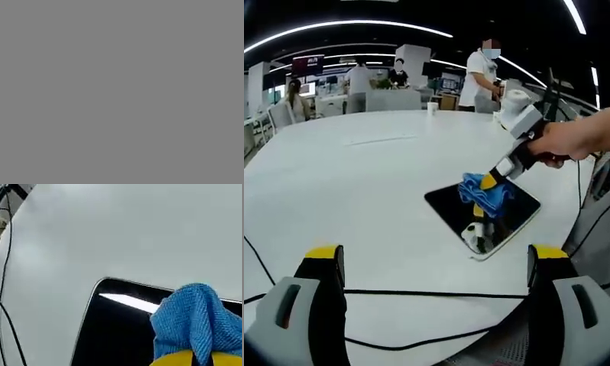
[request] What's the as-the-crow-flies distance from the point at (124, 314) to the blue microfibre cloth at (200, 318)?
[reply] Looks like 8.2 centimetres.
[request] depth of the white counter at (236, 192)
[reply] About 17.1 centimetres from the camera.
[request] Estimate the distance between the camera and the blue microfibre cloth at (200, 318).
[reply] Its depth is about 10.2 centimetres.
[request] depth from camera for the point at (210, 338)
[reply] 9.3 centimetres, roughly.
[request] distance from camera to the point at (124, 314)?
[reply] 17.1 centimetres or so.
